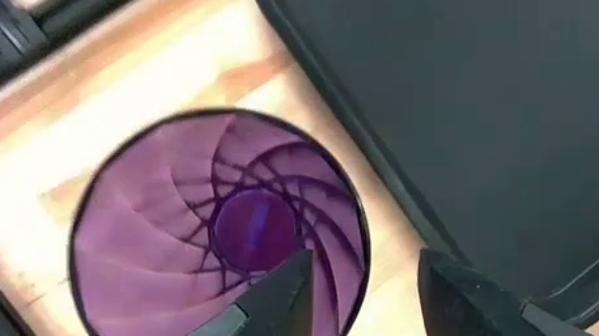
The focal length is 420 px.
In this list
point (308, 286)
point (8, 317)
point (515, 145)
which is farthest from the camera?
point (515, 145)

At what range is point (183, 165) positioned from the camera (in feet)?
0.91

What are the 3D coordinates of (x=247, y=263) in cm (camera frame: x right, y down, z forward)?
(-3.3, 6.2, 27.3)

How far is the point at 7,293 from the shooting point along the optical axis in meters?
0.27

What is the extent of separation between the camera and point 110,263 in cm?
27.2

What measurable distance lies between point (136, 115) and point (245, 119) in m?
0.07

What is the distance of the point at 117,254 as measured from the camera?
0.27 metres

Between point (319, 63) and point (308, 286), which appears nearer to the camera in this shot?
point (308, 286)

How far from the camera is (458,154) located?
287 mm

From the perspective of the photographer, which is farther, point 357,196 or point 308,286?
point 357,196

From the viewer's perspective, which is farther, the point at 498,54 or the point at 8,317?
the point at 498,54

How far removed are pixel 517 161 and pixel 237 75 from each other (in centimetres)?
20.2

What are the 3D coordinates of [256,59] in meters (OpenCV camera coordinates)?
(-0.027, -0.071, 0.287)

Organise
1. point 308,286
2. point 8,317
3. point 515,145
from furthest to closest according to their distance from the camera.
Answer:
point 515,145 → point 8,317 → point 308,286

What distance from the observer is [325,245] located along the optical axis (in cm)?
27.4

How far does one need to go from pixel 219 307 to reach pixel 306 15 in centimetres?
20.2

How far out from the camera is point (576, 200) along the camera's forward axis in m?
0.29

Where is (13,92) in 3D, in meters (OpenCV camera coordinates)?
(-0.178, -0.047, 0.281)

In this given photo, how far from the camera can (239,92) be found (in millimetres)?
285

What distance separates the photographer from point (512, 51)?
0.30m

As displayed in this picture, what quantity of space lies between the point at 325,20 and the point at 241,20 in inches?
2.19

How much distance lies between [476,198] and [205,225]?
0.18 m

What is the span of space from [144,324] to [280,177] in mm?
126
